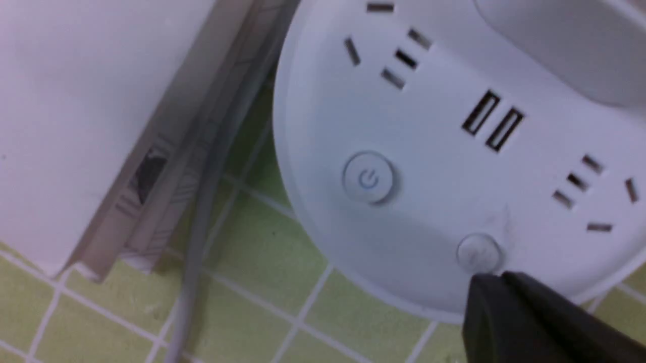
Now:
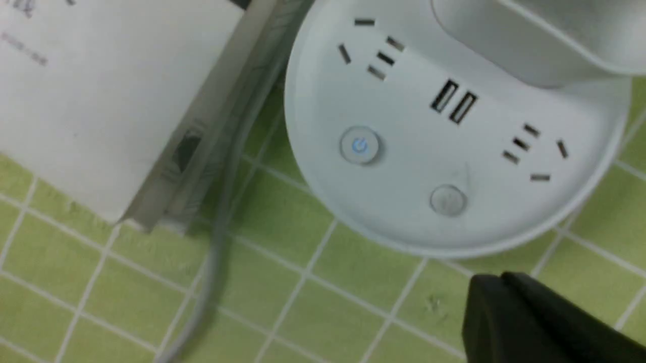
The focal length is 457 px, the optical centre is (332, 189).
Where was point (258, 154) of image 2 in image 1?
[242, 172]
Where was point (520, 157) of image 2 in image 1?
[575, 198]
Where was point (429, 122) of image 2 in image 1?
[459, 148]
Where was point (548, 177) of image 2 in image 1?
[609, 227]
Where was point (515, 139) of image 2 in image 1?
[570, 175]
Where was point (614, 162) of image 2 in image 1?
out of view
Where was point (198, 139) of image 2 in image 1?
[162, 160]
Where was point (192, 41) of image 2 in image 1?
[150, 37]
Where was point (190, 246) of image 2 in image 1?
[158, 285]
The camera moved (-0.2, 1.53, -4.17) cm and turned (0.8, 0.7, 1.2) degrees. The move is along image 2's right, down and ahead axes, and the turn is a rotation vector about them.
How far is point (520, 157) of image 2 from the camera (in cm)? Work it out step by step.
Match in image 1: (575, 198)
Lens distortion: small
Corrected for the turn = (575, 198) rotated by (-0.8, -0.7, -1.2) degrees = (568, 199)
Parallax in x = 568 − 520 = 48 px
Pixels from centre = 568 − 332 = 236 px
Depth = (focal length × move right − pixels from centre × move ahead) ÷ parallax = (457 × (-0.2) − 236 × (-4.17)) ÷ 48 = (-91.4 − (-984.12)) ÷ 48 = 892.72 ÷ 48 = 18.6 cm
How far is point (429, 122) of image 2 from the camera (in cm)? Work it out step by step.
Match in image 1: (459, 148)
Lens distortion: small
Corrected for the turn = (459, 148) rotated by (-0.8, -0.7, -1.2) degrees = (452, 152)
Parallax in y = 152 − 122 = 30 px
Pixels from centre = 152 − 189 = -37 px
Depth = (focal length × move down − pixels from centre × move ahead) ÷ parallax = (457 × 1.53 − (-37) × (-4.17)) ÷ 30 = (699.21 − 154.29) ÷ 30 = 544.92 ÷ 30 = 18.2 cm
